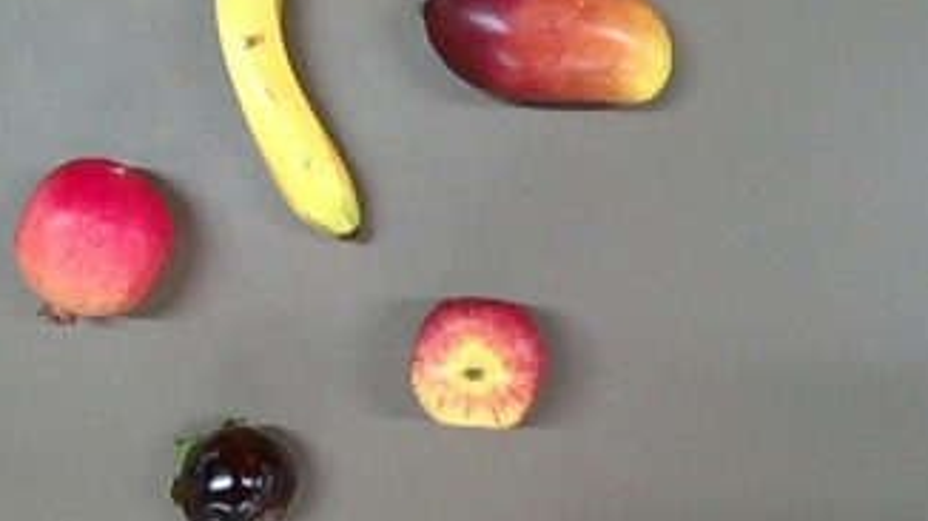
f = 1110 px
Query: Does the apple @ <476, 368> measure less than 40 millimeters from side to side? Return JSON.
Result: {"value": false}
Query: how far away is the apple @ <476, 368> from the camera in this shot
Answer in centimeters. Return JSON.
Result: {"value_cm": 53.0}
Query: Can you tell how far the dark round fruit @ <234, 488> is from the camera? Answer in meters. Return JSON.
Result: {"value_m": 0.564}
